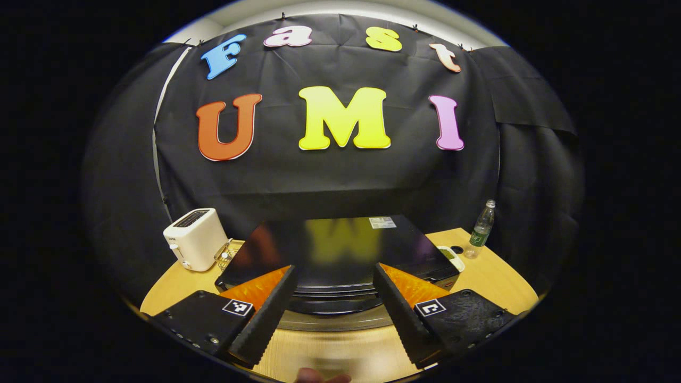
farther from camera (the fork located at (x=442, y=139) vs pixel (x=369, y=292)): no fork visible
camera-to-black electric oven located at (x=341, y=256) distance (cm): 21.1
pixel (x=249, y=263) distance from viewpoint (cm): 18.6
